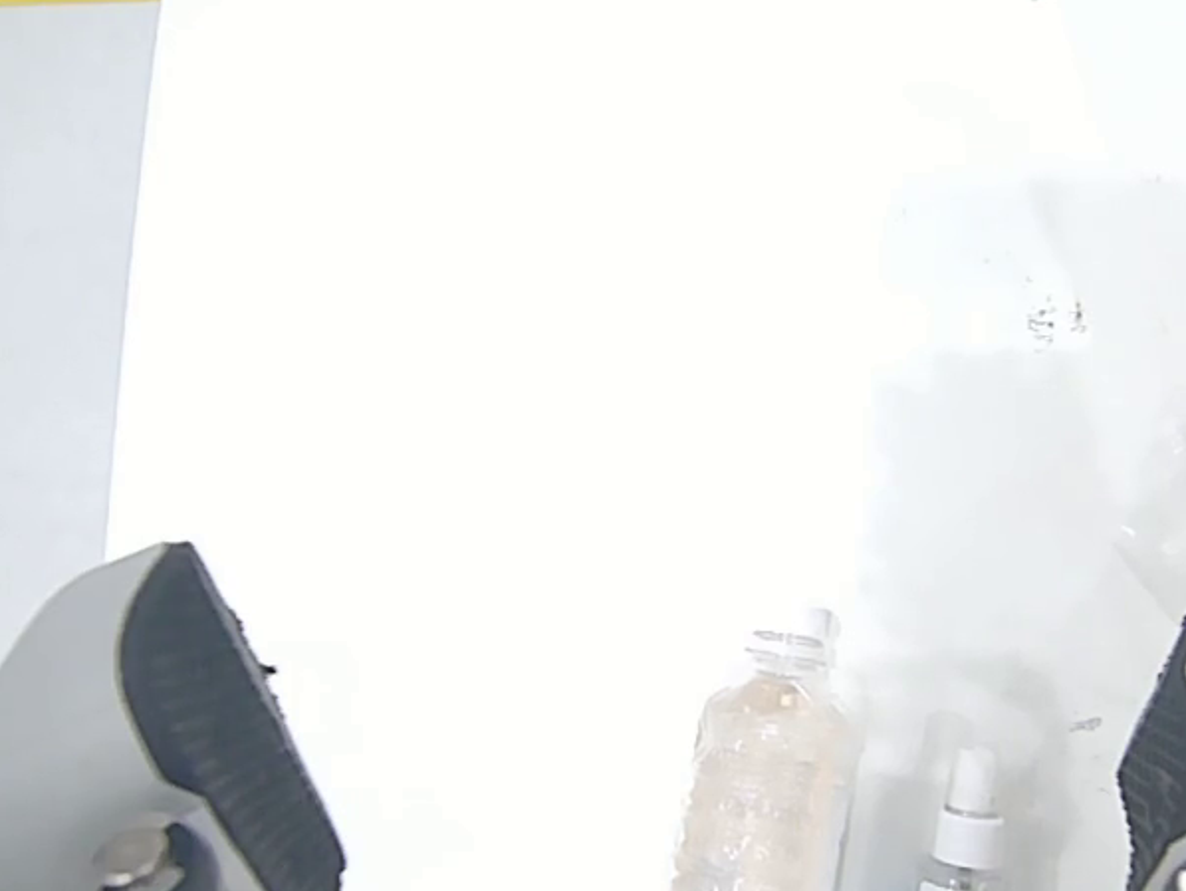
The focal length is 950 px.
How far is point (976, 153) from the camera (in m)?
0.40
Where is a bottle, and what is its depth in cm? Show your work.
Position in the image: (756, 866)
Opposite edges: (682, 826), (840, 853)
Apparent size = sqrt((840 - 682)^2 + (853 - 826)^2) = 160 px
Physical size ≈ 6.1 cm
Depth = focal length * physical size / apparent size = 950 * 6.1 / 160 = 36.2 cm
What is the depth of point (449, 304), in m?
0.41
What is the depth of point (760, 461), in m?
0.40
